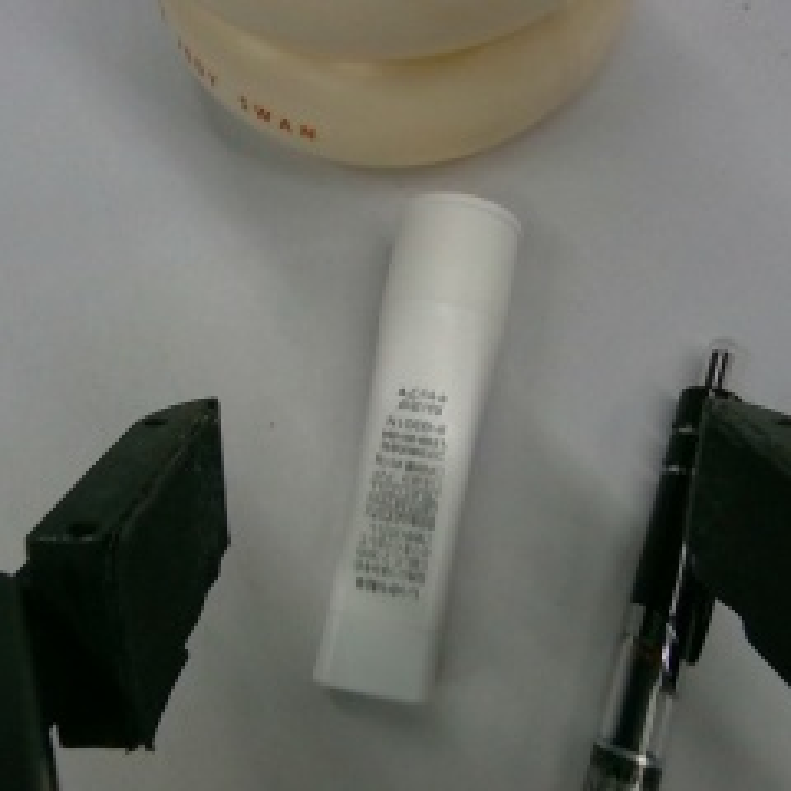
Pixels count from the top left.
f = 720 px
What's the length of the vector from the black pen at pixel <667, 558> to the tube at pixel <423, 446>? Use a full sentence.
The segment joining the black pen at pixel <667, 558> and the tube at pixel <423, 446> has a length of 0.049 m.

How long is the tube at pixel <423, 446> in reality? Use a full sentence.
Lengthwise, the tube at pixel <423, 446> comes in at around 0.088 m.

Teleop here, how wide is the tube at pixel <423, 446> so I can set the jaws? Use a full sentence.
Side to side, the width of the tube at pixel <423, 446> is about 0.019 m.

